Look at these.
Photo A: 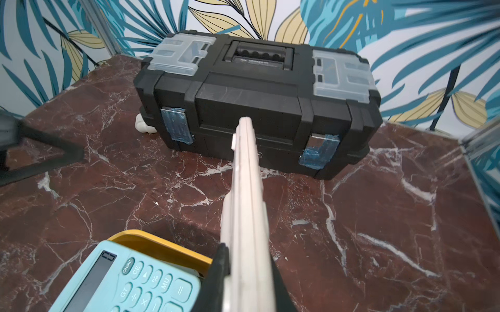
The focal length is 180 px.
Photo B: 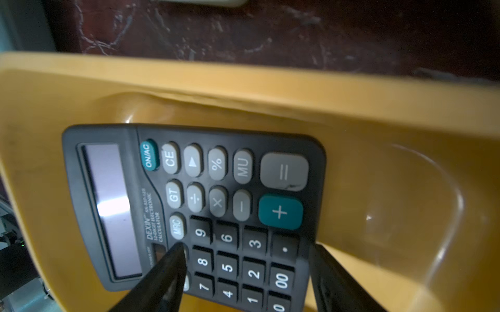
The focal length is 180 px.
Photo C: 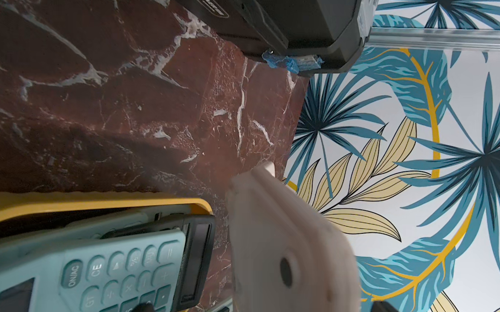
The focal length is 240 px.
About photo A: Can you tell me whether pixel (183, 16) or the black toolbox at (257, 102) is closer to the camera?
Going with the black toolbox at (257, 102).
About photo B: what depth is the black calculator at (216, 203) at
That's 9.8 cm.
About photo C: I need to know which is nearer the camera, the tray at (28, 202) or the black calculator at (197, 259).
The tray.
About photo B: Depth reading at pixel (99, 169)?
10.8 cm or so.
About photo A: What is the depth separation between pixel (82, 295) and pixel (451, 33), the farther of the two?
It's 15.8 cm deeper.
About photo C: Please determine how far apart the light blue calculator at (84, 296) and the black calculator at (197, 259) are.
15.0 cm or so.
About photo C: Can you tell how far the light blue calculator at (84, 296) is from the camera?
The depth is 16.8 cm.
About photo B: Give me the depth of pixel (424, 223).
8.5 cm or so.
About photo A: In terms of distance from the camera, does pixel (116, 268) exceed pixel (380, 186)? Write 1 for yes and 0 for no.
0
